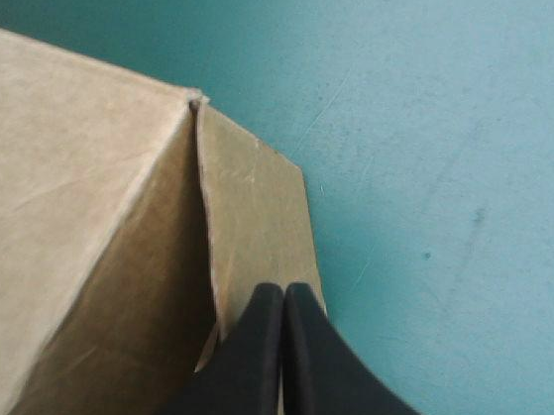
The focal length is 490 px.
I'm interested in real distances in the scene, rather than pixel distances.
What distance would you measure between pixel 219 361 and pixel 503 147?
258 millimetres

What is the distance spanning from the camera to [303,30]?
30.6 centimetres

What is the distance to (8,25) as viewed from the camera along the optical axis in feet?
1.099

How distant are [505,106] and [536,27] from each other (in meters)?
0.050

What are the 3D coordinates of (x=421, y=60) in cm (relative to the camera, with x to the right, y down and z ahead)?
(8.8, -8.9, 29.6)

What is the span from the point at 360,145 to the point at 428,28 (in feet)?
0.267

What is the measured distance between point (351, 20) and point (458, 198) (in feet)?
0.418

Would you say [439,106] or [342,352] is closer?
[342,352]

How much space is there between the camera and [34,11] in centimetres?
33.3

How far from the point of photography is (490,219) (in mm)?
291

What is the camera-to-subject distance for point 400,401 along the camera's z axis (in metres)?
0.074

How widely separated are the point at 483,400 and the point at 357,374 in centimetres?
25.0

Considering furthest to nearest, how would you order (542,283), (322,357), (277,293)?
(542,283)
(277,293)
(322,357)

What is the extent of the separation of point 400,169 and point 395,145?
15 mm

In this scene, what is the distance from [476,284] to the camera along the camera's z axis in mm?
292

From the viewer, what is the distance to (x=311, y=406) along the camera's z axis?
7.1 centimetres

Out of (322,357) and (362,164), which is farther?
(362,164)

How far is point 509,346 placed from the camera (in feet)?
0.948

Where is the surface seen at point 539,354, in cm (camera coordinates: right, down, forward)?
(15.1, 8.4, 28.7)

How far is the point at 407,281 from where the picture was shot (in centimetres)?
29.7

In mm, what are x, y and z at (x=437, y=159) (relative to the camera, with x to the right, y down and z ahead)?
(96, -29, 294)

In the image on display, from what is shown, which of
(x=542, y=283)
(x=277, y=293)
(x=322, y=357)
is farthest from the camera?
(x=542, y=283)

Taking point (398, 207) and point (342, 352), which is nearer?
point (342, 352)
